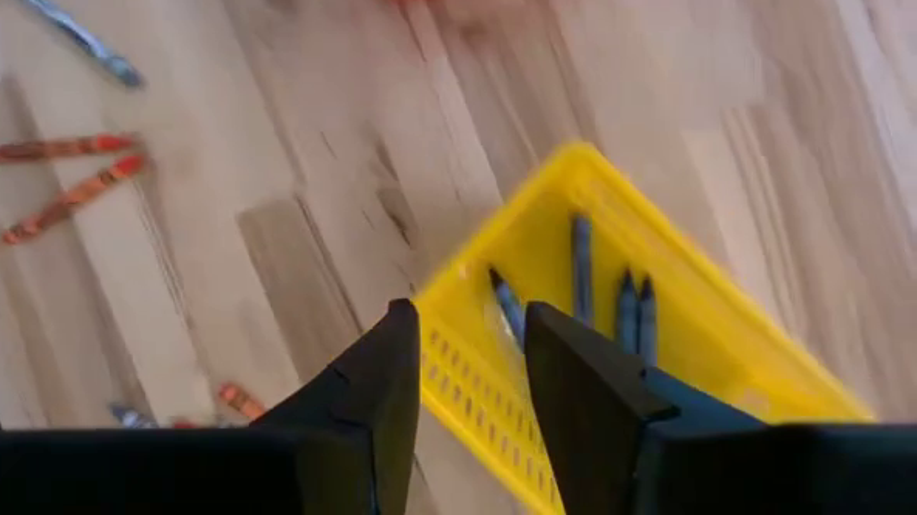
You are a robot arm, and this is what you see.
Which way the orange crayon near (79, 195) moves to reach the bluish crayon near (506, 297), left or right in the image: right.
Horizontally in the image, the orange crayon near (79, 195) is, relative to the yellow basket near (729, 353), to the left.
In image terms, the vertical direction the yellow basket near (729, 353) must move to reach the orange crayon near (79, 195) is up.
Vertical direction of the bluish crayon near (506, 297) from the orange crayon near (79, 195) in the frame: down
